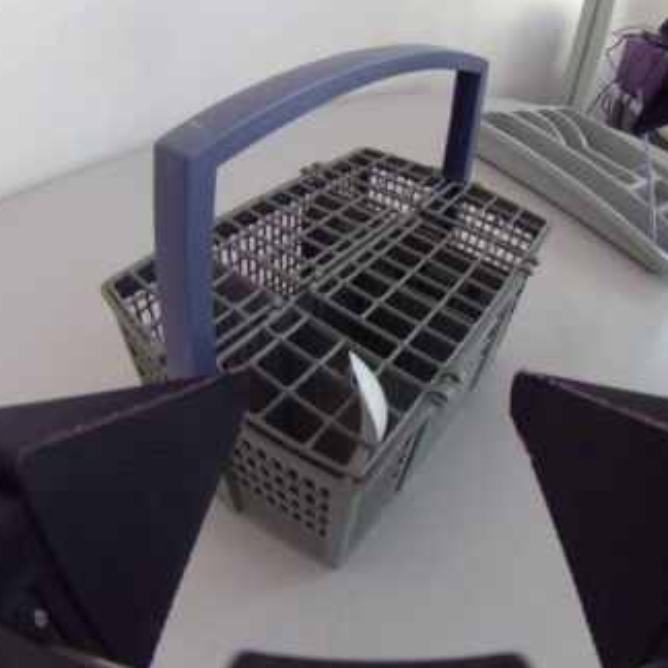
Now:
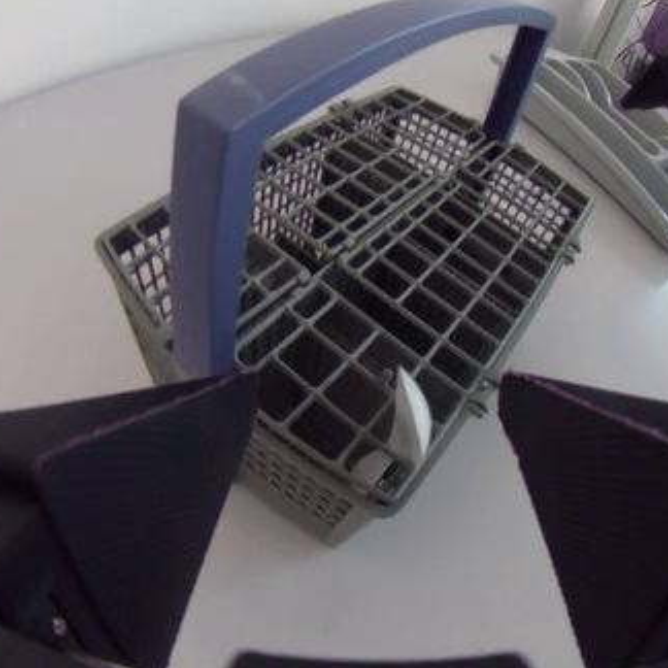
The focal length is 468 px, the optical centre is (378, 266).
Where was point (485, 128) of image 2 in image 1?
[444, 173]
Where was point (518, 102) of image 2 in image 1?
[468, 142]
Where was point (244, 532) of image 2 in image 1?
[245, 556]
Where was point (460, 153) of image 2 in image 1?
[421, 196]
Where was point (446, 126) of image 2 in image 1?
[408, 176]
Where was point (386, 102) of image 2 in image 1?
[353, 161]
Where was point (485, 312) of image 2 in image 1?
[445, 321]
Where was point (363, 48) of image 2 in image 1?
[290, 93]
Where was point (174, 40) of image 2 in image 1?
[167, 129]
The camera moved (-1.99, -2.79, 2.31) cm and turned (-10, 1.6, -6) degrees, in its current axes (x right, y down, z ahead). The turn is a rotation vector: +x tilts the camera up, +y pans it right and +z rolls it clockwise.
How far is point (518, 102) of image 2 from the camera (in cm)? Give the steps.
Match in image 1: (468, 142)
Lens distortion: too large to triangulate
Estimated depth ≈ 24.8 cm
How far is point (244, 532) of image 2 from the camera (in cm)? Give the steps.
Match in image 1: (245, 556)
Lens distortion: too large to triangulate
Estimated depth ≈ 20.4 cm
